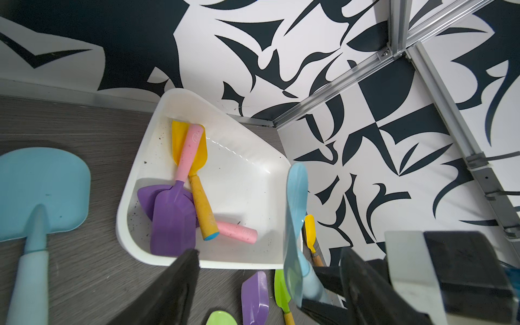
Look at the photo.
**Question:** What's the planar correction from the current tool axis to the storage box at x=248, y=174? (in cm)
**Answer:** Left: 4.3 cm, down: 16.0 cm

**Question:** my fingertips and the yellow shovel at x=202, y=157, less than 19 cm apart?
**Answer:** No

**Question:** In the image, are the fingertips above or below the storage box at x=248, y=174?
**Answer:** Below

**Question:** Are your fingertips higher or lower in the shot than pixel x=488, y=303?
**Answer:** Higher

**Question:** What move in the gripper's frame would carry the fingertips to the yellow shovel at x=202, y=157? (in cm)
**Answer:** Left: 11.5 cm, down: 6.4 cm, forward: 23.5 cm

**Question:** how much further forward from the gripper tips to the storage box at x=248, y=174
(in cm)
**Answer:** 33.4 cm

